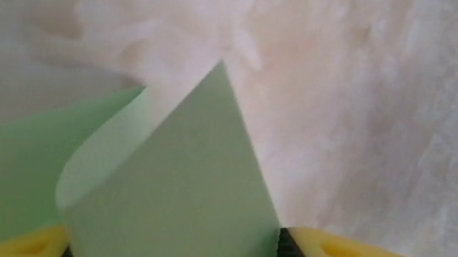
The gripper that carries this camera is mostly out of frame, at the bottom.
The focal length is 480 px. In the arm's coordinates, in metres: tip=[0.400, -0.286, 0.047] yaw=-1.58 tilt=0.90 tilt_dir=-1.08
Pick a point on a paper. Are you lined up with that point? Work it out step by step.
Paper: at (172, 221)
Where the gripper would land, going straight down: (185, 248)
Offset right in the image ≈ -0.009 m
Offset up in the image ≈ 0.010 m
Image right, in the arm's axes = (cos(yaw), sin(yaw)) = (cos(-1.58), sin(-1.58)) = (-0.009, -1.000)
Image up, in the arm's axes = (-sin(yaw), cos(yaw)) = (1.000, -0.009)
Move = offset right * image right + offset up * image up = -0.009 * (-0.009, -1.000) + 0.010 * (1.000, -0.009) = (0.010, 0.009) m
Target = tip + move = (0.400, -0.286) + (0.010, 0.009) = (0.410, -0.277) m
Distance to move = sqrt(0.010^2 + 0.009^2) = 0.013 m
Lined up (within 0.02 m)? 0.013 < 0.02, so yes
